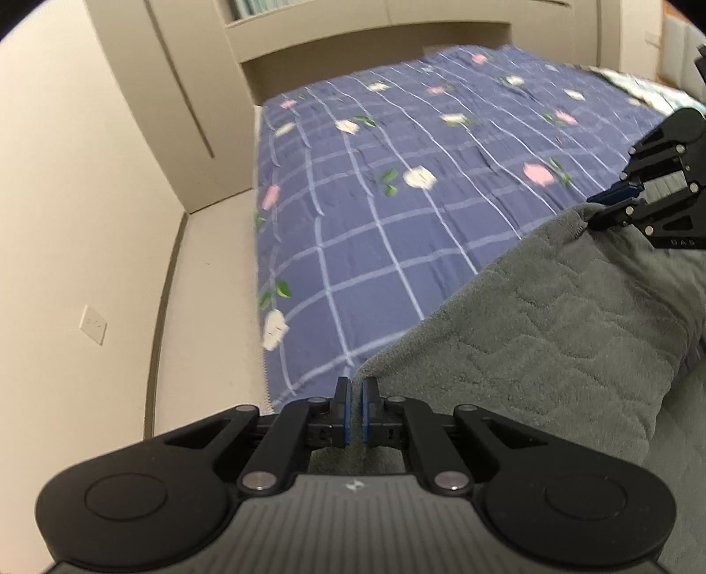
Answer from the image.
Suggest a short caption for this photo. Robot grippers holding grey fabric
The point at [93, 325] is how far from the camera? ~27.9 inches
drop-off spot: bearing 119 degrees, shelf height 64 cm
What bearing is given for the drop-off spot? 119 degrees
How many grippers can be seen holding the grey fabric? Two grippers are holding it.
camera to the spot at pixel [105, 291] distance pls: ~31.4 inches
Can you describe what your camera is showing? Your gripper pinches a grey quilted cloth while another black gripper holds it at the right, with a blue floral checked bed, a pale wall and cabinets beyond.
